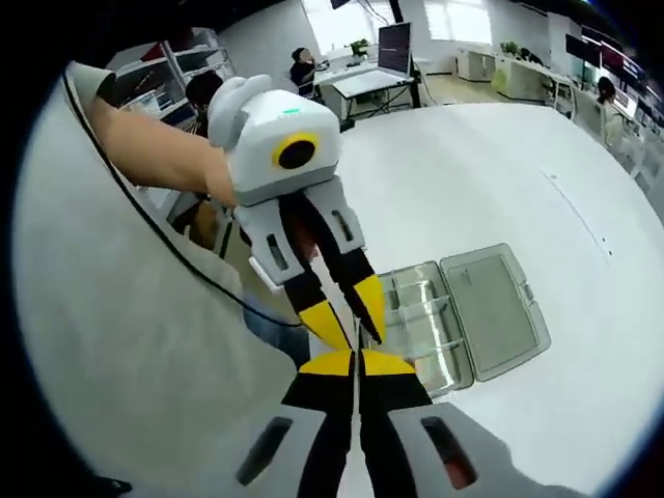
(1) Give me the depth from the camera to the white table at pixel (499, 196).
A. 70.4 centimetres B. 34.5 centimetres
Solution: B
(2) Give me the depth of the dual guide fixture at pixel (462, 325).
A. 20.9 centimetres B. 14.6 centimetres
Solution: A
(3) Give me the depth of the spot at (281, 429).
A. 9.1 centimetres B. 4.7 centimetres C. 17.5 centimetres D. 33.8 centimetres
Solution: B
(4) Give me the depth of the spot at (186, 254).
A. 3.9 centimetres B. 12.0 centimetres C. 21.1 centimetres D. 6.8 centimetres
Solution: C
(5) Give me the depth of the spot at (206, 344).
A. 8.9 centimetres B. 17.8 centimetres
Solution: B
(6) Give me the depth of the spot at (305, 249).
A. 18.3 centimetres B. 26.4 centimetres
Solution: A
